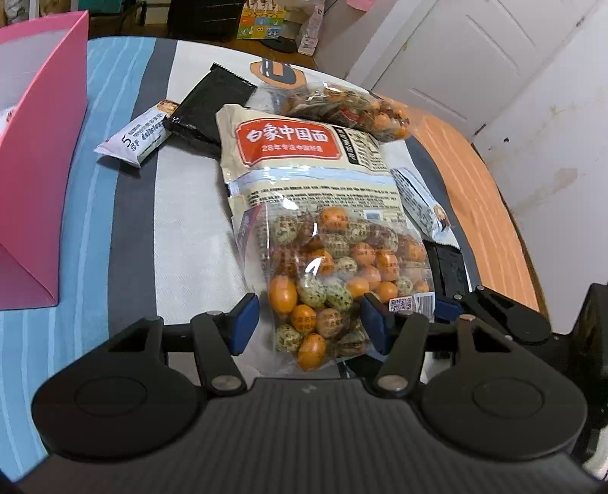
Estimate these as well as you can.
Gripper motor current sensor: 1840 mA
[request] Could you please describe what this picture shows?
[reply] A black robotic gripper with blue fingertips is positioned at a clear bag of orange and speckled green round snacks on a striped table, with other packaged food and a pink box nearby.
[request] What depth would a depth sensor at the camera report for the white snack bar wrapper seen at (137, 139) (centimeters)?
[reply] 18.3
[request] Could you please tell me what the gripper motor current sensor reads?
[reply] The gripper motor current sensor reads 1840 mA.
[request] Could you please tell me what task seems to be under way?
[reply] The gripper seems to be picking up a clear bag of round snacks from the table.
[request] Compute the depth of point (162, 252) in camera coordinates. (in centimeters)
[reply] 17.4
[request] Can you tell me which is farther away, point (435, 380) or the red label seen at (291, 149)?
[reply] red label seen at (291, 149)
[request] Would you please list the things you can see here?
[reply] Gripper, snack packages, pink box, striped tablecloth, door
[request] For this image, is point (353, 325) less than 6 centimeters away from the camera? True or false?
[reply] False
